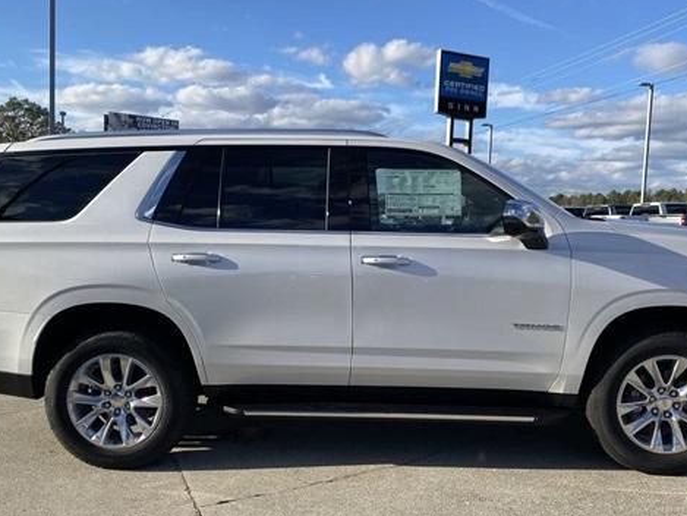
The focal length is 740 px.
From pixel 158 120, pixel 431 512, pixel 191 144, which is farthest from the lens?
pixel 158 120

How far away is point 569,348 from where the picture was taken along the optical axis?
14.0ft

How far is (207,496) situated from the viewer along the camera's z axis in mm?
4104

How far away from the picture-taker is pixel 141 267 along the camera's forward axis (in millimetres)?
4394

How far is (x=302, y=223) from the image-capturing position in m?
4.44

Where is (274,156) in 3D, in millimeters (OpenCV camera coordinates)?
(-421, -624, 4581)

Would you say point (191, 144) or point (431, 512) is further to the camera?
point (191, 144)

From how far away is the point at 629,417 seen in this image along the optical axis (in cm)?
434

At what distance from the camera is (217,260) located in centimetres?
435

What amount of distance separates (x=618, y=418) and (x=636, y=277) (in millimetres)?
831

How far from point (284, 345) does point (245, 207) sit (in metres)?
0.86

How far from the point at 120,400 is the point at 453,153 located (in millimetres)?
2497

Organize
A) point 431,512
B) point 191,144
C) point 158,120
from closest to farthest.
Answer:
point 431,512
point 191,144
point 158,120

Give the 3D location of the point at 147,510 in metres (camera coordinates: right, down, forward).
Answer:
(-1.03, 1.33, 3.92)

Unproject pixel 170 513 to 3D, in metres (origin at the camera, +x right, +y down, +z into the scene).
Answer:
(-0.90, 1.33, 3.87)

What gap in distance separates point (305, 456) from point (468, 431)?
1.22 metres

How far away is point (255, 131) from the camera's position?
473cm

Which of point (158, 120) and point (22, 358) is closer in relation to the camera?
point (22, 358)

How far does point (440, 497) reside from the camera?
160 inches

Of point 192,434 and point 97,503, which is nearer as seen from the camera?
point 97,503

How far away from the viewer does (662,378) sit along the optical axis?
4.30 metres

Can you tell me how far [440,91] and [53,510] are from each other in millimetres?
19657

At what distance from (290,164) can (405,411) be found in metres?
1.63
